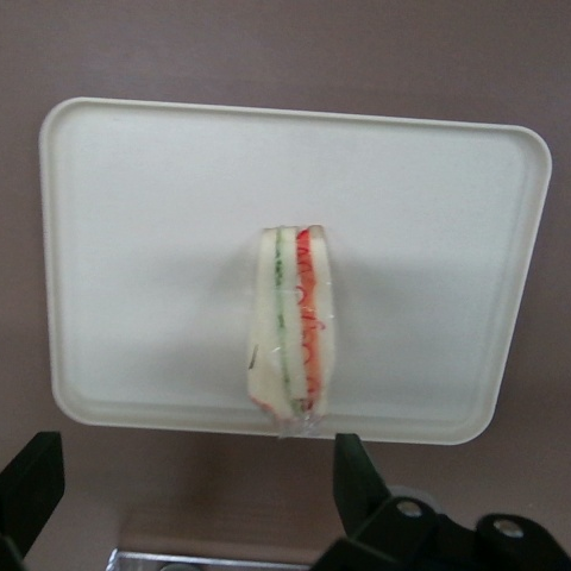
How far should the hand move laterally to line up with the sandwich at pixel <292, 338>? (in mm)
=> right by 50 mm
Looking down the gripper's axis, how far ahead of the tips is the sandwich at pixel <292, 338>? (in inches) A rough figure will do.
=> 6 in
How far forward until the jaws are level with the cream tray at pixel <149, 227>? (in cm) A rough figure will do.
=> 21 cm
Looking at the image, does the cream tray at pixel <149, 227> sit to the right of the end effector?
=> no
